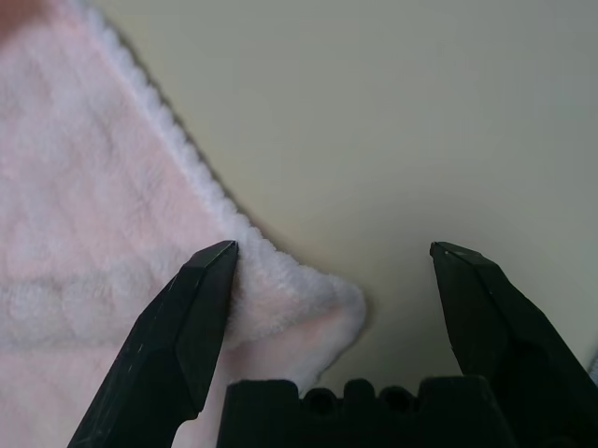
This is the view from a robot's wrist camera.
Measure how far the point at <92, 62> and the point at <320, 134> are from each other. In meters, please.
about 0.097 meters
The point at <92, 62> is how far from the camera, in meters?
about 0.147 meters
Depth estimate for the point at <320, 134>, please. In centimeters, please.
about 15.3 centimeters
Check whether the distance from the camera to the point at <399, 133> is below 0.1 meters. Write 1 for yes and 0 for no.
0
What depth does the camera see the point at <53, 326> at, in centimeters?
about 12.5 centimeters
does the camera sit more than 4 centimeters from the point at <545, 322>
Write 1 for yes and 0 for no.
1
